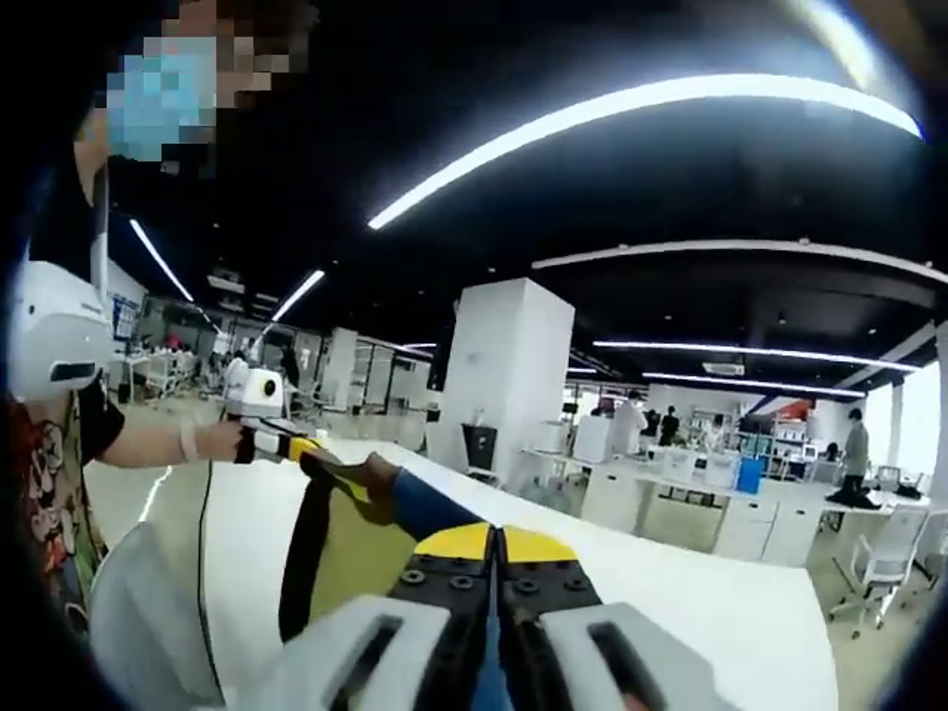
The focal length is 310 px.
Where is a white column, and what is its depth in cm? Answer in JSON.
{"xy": [504, 371], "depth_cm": 315.6}
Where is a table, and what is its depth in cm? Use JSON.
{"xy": [696, 606], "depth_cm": 44.5}
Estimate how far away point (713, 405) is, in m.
5.075
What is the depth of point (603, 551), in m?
0.795
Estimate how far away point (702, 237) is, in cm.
200.5
